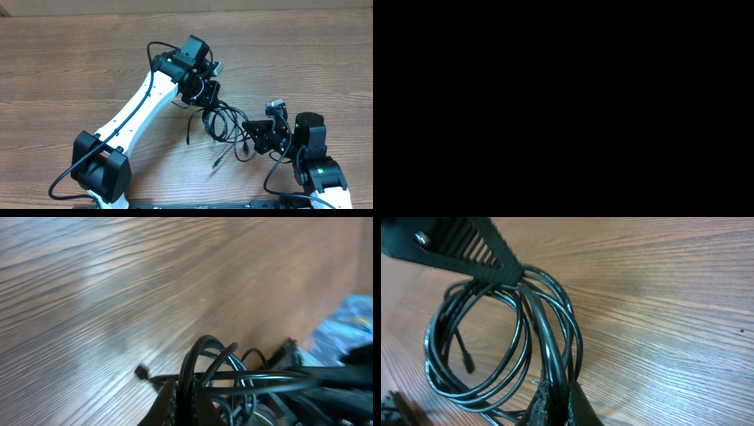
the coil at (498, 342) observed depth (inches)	15.1
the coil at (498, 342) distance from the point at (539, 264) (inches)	7.7
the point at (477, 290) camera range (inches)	6.3
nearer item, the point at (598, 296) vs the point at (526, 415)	point at (526, 415)
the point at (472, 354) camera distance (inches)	15.9
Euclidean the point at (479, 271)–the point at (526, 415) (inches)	4.5
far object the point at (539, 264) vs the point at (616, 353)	point at (539, 264)
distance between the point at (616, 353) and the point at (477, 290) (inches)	7.5
